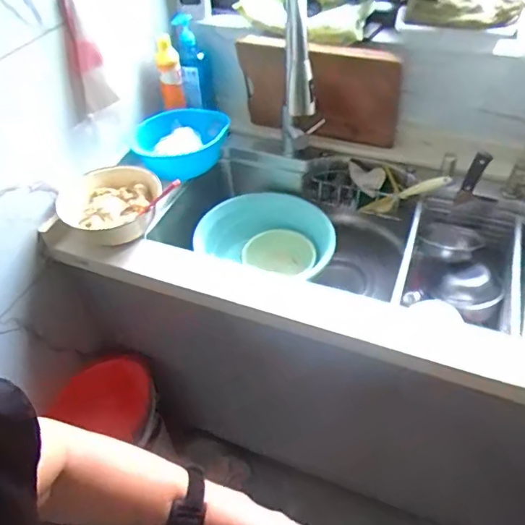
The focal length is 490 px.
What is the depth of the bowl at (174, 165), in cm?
116.8
